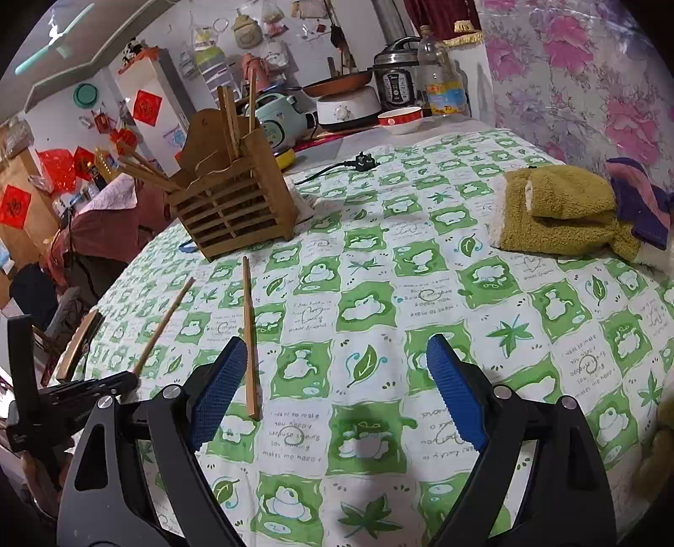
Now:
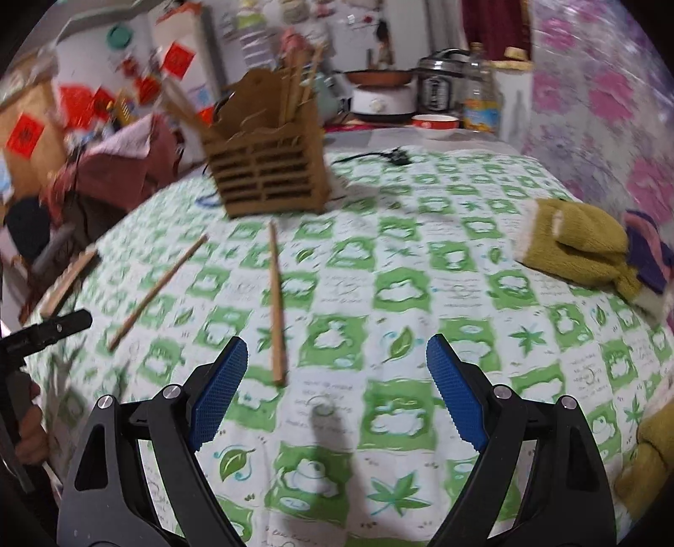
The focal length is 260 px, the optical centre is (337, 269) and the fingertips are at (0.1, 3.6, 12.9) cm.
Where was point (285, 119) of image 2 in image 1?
[233, 156]
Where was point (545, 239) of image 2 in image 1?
[519, 216]
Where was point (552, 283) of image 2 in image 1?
[536, 263]
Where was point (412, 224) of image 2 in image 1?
[377, 231]
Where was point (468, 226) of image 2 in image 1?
[437, 220]
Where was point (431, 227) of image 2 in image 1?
[398, 230]
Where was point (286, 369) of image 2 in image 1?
[260, 402]
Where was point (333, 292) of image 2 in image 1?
[300, 320]
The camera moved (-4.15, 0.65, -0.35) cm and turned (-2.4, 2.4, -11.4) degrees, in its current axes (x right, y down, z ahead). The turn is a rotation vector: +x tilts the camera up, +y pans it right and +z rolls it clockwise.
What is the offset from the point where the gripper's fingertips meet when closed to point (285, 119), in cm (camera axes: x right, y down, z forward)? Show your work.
In image 1: (233, 156)
Lens distortion: too large to triangulate
Depth by eye ≈ 24.5 cm
Right of the camera ≈ -5.7 cm
Down from the camera ≈ -16.3 cm
Offset = (right, down, depth) − fingertips = (-5.7, -16.3, 24.5) − (0.1, 3.6, 12.9) = (-5.8, -19.9, 11.6) cm
Would closing now pinch that exact spot? no
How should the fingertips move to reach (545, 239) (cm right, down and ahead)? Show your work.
In image 1: (519, 216)
Lens distortion: too large to triangulate
Depth by eye ≈ 17.9 cm
Right of the camera ≈ 18.8 cm
Down from the camera ≈ -2.7 cm
Offset = (right, down, depth) − fingertips = (18.8, -2.7, 17.9) − (0.1, 3.6, 12.9) = (18.7, -6.3, 5.0) cm
Would closing now pinch that exact spot? no
